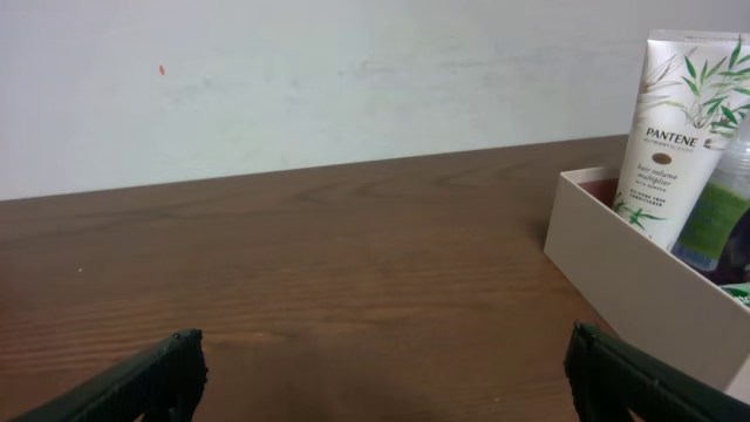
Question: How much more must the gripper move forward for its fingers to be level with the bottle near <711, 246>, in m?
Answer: 0.207 m

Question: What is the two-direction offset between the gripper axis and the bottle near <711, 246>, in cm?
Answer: right 28.7 cm; down 9.7 cm

